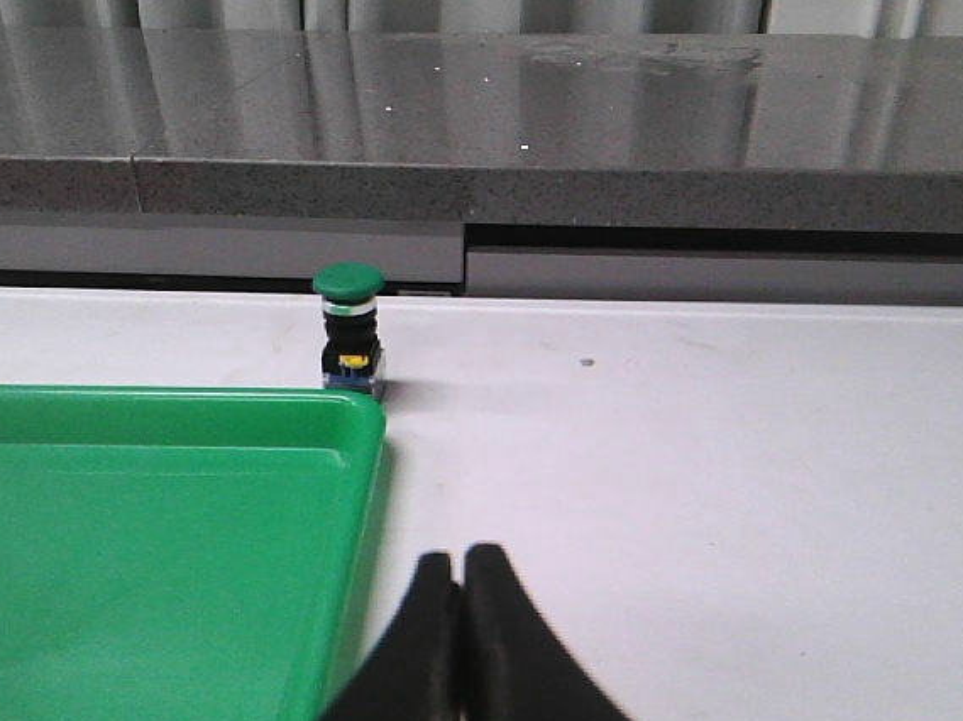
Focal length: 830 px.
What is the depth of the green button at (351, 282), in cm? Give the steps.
Real span ≈ 3.6 cm
Opposite edges: (313, 282), (383, 282)
Span in pixels = 383 - 313 = 70 px
Depth = focal length × real span / span in pixels = 830 × 3.6 / 70 = 42.7 cm
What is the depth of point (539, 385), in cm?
49.5
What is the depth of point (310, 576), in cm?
35.9
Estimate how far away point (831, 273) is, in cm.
58.0
